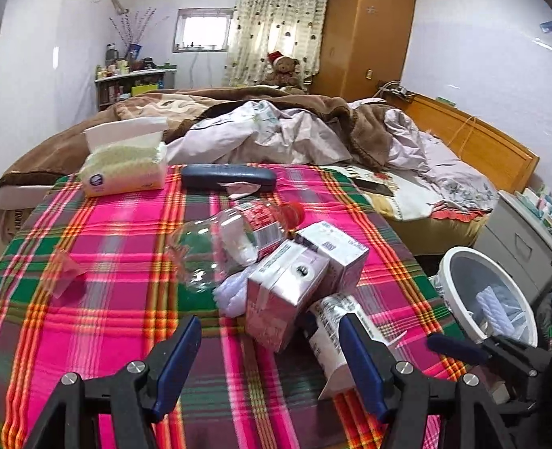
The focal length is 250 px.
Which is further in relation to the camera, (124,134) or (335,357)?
(124,134)

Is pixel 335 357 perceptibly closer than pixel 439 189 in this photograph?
Yes

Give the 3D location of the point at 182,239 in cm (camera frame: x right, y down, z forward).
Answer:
(-7.5, 1.1, 18.9)

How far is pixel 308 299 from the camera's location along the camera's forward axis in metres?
0.16

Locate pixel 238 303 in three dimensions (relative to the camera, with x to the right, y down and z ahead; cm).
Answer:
(-2.9, 6.0, 18.2)

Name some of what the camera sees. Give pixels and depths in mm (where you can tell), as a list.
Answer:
- dark case (228,176): 356 mm
- white bin (485,294)
- clear plastic bottle (228,241)
- plaid cloth (110,298): 185 mm
- white yogurt cup (333,338)
- tissue pack (123,168): 304 mm

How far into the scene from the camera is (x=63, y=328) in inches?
5.68

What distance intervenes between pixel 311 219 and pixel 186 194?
0.18 meters

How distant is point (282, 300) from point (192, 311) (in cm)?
9.7

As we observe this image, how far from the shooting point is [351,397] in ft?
0.49

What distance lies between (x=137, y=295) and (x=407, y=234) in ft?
2.47

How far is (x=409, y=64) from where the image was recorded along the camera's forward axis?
1595mm

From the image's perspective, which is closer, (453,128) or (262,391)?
(262,391)

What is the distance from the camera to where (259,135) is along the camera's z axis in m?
0.68

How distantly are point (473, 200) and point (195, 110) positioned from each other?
1318 millimetres

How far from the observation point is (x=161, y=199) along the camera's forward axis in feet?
1.07

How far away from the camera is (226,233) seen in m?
0.20

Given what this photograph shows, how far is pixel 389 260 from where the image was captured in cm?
29.4
